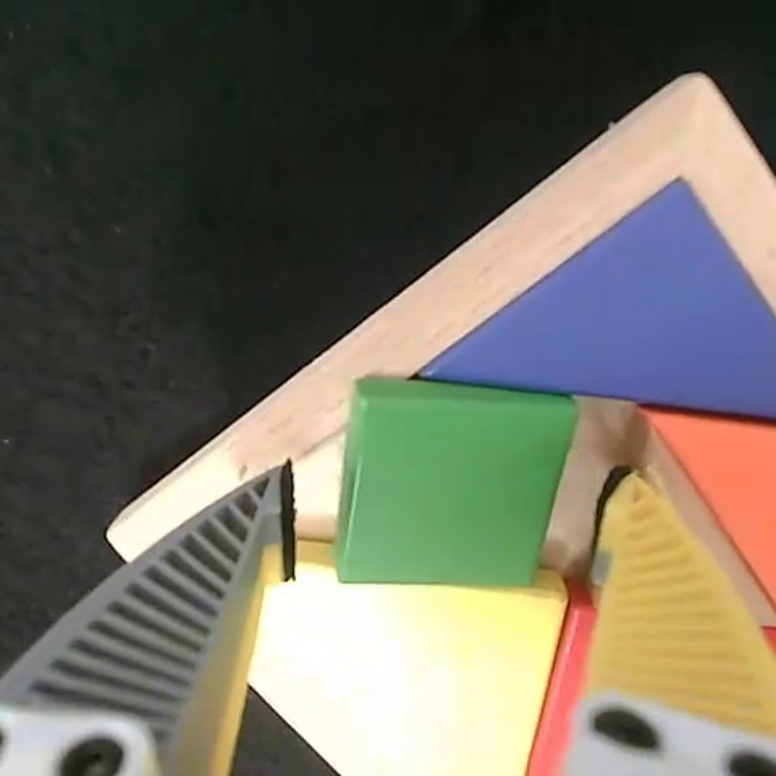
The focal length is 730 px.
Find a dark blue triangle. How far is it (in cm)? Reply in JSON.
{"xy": [641, 324], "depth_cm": 11.7}
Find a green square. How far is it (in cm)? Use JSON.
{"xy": [455, 485], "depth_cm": 12.0}
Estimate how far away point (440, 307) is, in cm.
11.8
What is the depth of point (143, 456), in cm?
13.1
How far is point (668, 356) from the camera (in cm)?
11.9
